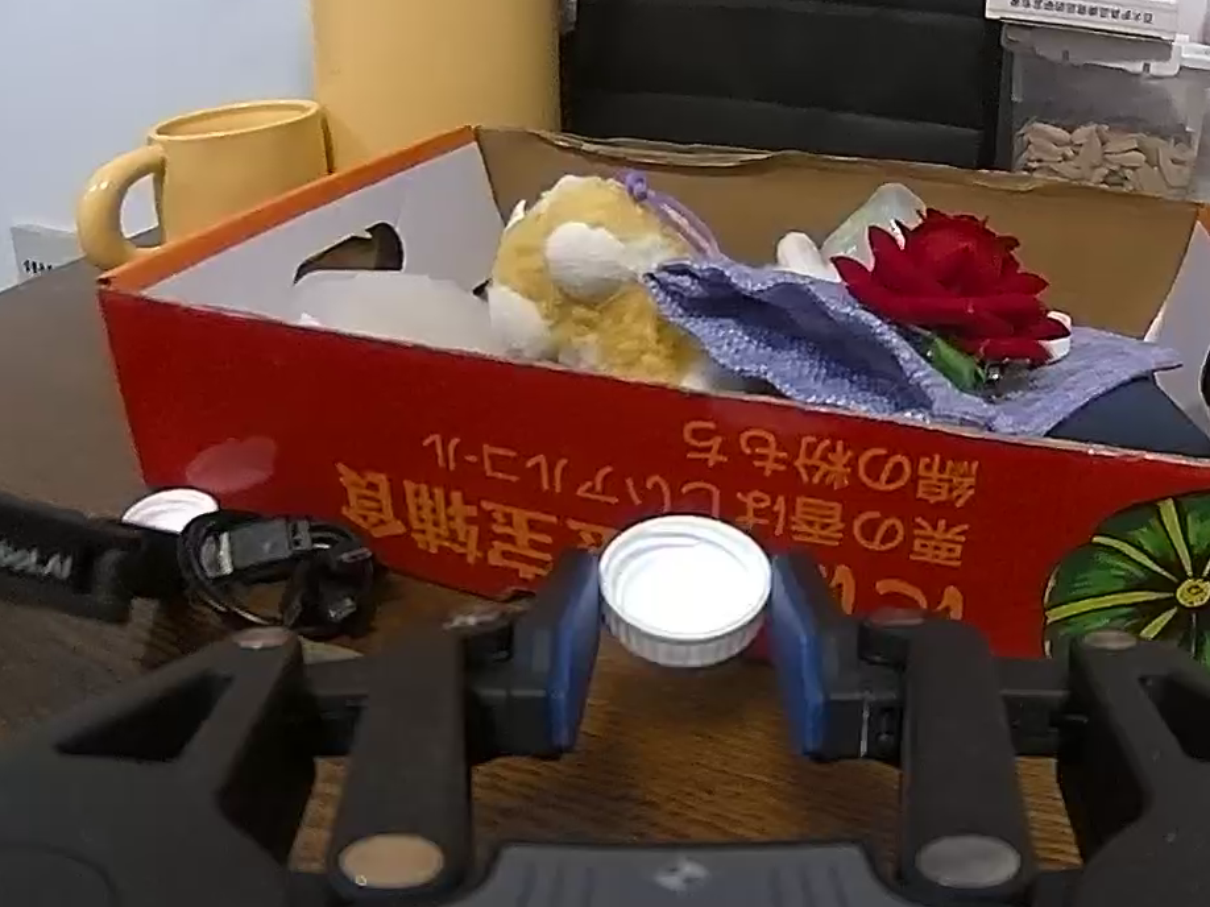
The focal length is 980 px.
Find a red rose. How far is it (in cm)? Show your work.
Pixel: (953, 281)
Edges: (868, 233), (1057, 338)
Apparent size = sqrt((1057 - 868)^2 + (338 - 233)^2) = 216 px
Real size ≈ 5.5 cm
Depth = focal length * real size / apparent size = 980 * 5.5 / 216 = 25.0 cm
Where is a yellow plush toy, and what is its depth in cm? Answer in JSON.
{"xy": [583, 289], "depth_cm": 25.1}
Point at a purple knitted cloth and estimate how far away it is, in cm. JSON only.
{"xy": [790, 327], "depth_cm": 21.6}
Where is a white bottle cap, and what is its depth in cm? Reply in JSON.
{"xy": [686, 592], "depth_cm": 13.5}
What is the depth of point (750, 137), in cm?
56.9
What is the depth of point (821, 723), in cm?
9.5
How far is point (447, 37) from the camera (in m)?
0.47
